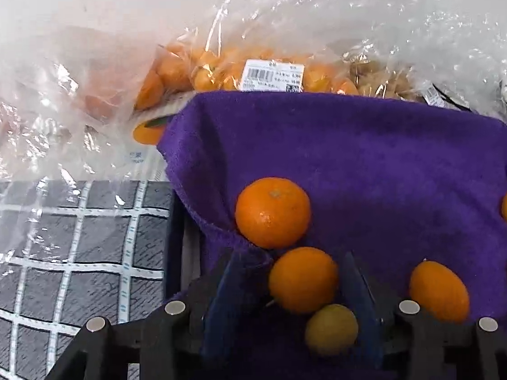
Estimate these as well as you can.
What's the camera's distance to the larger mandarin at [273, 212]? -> 13.6 centimetres
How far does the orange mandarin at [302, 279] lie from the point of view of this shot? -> 11.4 centimetres
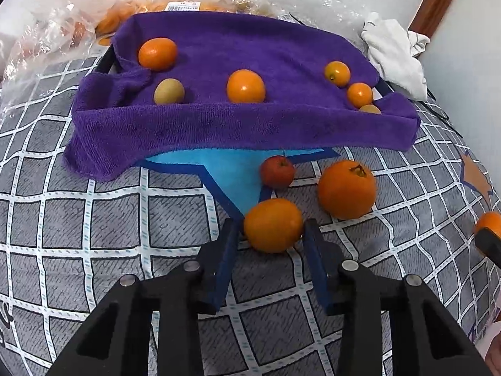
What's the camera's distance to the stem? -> 13.6 centimetres
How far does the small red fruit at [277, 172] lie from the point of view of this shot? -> 14.1 centimetres
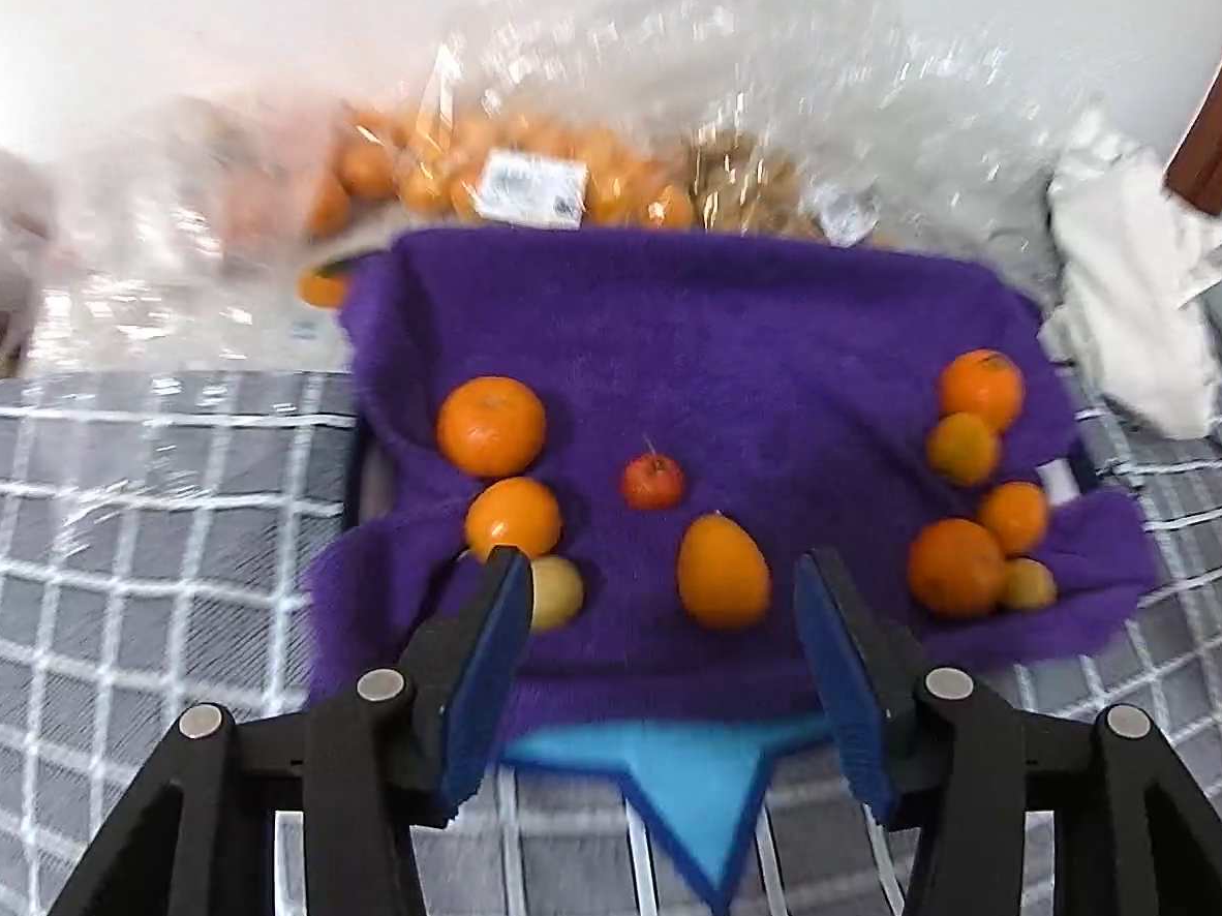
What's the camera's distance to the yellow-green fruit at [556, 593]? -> 20.3 centimetres
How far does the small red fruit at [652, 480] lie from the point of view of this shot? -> 23.8 centimetres
